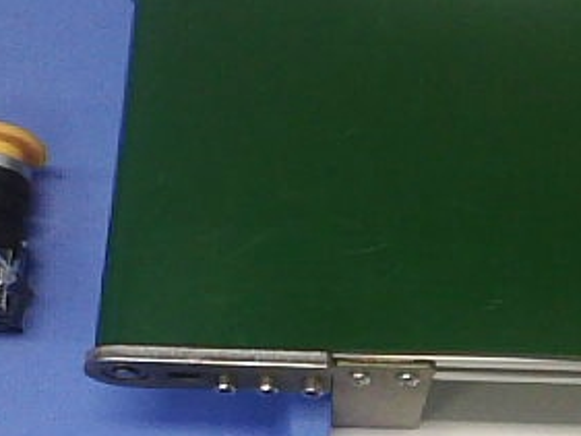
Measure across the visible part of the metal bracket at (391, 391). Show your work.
True span ≈ 3.2 cm
Opposite edges: (331, 391), (429, 391)
Span in the image = 429 − 331 = 98 px
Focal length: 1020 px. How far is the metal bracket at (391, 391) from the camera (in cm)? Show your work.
Distance from the camera = focal length × true span / span in the image = 1020 × 3.2 / 98 = 33.3 cm
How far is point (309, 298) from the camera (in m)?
0.328
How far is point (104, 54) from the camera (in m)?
0.439
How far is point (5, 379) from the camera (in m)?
0.389
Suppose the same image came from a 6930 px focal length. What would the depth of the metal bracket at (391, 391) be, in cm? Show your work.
Distance from the camera = focal length × true span / span in the image = 6930 × 3.2 / 98 = 226.3 cm
